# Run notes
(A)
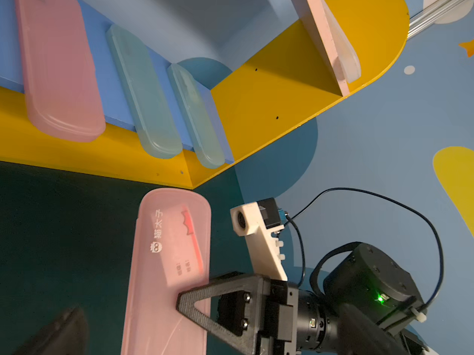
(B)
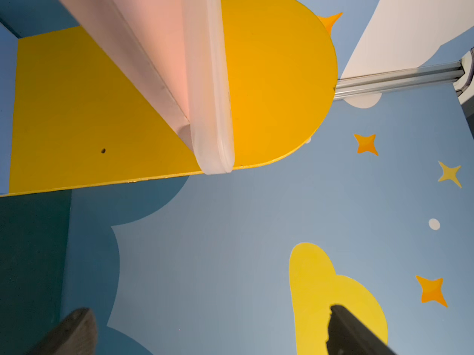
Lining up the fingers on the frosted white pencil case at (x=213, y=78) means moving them 0.1 cm to the right and 6.4 cm up.
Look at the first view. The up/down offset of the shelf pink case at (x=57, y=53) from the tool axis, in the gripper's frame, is 6.7 cm up.
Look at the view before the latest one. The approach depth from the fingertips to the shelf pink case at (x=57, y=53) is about 23.1 cm.
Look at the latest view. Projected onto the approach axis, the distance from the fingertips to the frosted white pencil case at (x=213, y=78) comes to 9.6 cm.
